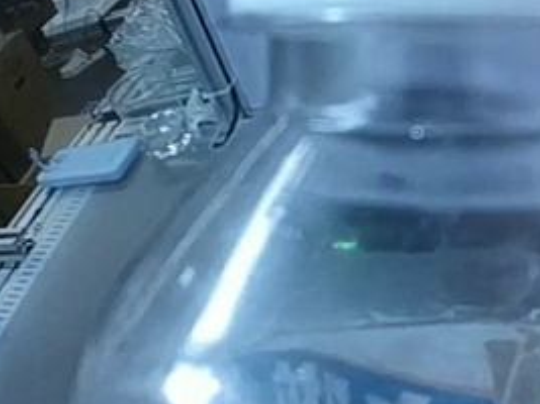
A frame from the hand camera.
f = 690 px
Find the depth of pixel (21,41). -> 2.98 m
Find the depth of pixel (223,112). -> 0.83 m
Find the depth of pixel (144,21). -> 1.05 m
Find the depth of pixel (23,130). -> 2.68 m
